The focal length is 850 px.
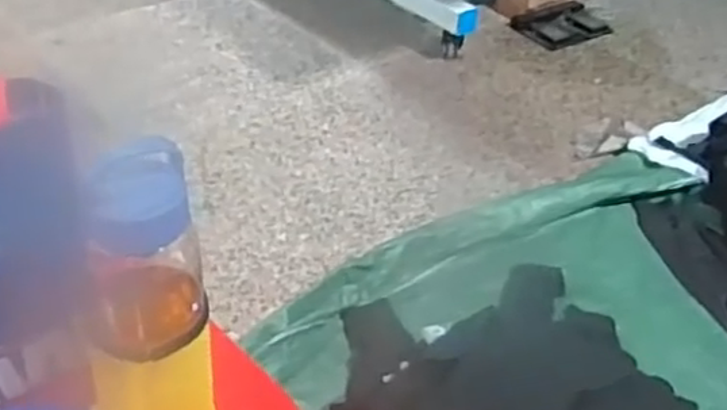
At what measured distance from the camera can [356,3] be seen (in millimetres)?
2109

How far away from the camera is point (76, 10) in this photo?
2.049 m

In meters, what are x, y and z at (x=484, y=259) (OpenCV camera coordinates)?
(0.201, 0.088, 1.446)

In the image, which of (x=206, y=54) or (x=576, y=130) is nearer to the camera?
(x=576, y=130)

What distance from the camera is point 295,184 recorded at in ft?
5.180

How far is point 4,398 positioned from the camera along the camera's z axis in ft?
1.957

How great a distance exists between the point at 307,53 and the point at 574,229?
0.769m

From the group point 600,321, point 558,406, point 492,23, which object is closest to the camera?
point 558,406

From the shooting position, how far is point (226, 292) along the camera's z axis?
54.06 inches

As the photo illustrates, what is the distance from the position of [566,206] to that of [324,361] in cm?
46.8

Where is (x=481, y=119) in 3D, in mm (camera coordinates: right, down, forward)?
(247, -180, 1788)

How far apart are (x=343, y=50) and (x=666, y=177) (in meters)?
0.789

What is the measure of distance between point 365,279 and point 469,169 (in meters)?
0.422

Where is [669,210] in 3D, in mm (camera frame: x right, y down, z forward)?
(547, 7, 1554)

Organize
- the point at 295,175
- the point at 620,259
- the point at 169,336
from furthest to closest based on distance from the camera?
the point at 295,175 → the point at 620,259 → the point at 169,336

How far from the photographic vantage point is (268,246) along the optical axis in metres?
1.448

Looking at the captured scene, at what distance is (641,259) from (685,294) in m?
0.094

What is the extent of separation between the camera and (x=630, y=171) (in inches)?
63.91

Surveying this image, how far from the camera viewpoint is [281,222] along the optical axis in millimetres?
1493

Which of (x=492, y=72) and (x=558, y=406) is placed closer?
(x=558, y=406)

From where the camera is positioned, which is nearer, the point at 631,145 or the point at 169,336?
the point at 169,336

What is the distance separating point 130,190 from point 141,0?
5.852 ft

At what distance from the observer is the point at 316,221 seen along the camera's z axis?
4.931ft
